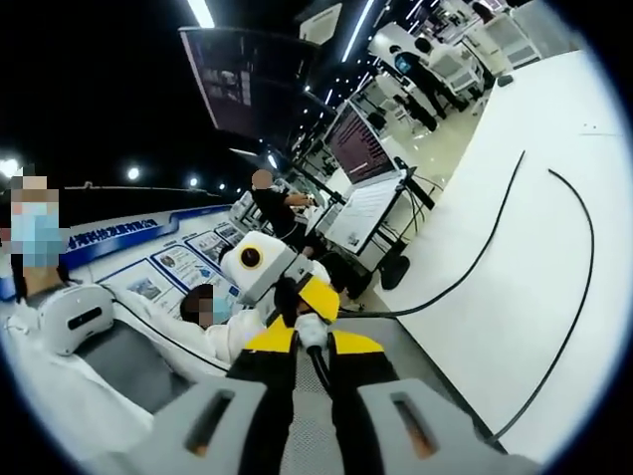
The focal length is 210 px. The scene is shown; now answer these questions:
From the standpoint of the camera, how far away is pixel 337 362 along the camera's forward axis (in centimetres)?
7.8

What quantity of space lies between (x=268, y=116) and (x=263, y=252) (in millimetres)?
591

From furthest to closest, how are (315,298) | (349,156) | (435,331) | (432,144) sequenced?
(432,144) → (349,156) → (435,331) → (315,298)

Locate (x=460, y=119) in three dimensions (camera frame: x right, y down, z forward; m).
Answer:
(2.144, -1.754, 2.209)

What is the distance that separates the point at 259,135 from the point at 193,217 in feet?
9.30

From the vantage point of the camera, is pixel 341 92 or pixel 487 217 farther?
pixel 341 92

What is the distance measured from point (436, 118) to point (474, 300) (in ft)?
12.97

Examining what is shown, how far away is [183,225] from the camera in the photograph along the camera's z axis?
8.444 ft

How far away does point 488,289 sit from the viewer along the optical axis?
0.855 feet

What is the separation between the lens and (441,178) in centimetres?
195.4

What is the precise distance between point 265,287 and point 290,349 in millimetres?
153

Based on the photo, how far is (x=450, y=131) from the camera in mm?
2318

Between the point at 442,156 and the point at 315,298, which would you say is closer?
the point at 315,298

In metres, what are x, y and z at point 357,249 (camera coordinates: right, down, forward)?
(0.098, 0.028, 0.492)

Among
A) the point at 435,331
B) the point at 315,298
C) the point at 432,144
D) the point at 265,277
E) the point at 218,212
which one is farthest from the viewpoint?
the point at 218,212

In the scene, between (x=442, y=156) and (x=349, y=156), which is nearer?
(x=349, y=156)

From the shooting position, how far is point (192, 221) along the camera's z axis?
286.9 centimetres

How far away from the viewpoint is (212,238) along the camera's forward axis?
2.91 m

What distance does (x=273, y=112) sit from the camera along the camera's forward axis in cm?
59.3

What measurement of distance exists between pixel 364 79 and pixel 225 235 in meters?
4.99

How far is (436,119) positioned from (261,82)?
12.489 feet

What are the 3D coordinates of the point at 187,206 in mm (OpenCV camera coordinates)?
(-2305, -554, 3220)

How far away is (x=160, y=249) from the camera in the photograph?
182.8 cm
